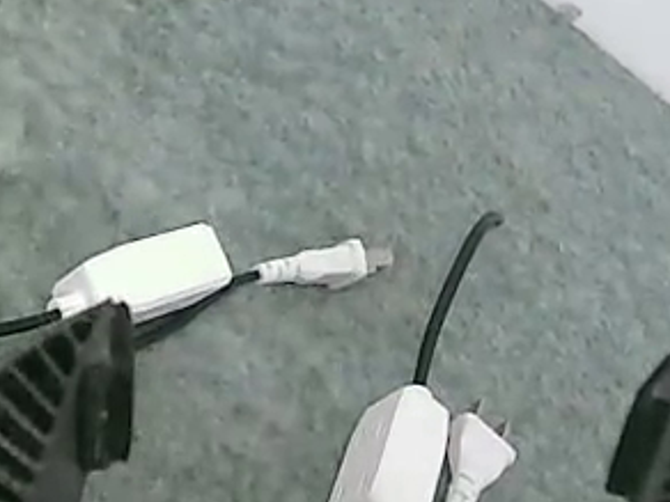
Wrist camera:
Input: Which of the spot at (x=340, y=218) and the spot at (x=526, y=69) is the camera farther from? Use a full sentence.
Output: Seen from the camera, of the spot at (x=340, y=218) and the spot at (x=526, y=69) the further one is the spot at (x=526, y=69).
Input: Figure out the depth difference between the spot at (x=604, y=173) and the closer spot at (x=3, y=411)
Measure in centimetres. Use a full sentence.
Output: The offset in depth of the spot at (x=604, y=173) relative to the spot at (x=3, y=411) is 43.4cm.
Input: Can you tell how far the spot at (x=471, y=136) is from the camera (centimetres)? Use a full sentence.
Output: The spot at (x=471, y=136) has a depth from the camera of 48.4cm.
